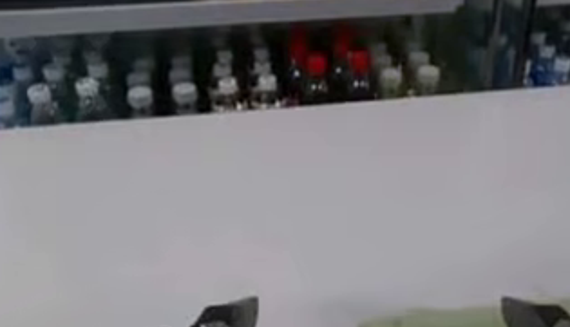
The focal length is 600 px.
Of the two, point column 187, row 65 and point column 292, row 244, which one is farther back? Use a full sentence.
Checking point column 187, row 65 against point column 292, row 244, the farther from the camera turns out to be point column 187, row 65.
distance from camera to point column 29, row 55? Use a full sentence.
The scene depth at point column 29, row 55 is 1137 mm.
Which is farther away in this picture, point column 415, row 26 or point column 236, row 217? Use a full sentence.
Comparing how far point column 415, row 26 and point column 236, row 217 are from the camera, the farther is point column 415, row 26.
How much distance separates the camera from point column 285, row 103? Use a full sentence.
The depth of point column 285, row 103 is 1042 mm.
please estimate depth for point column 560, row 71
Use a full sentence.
The camera sees point column 560, row 71 at a depth of 1073 mm.
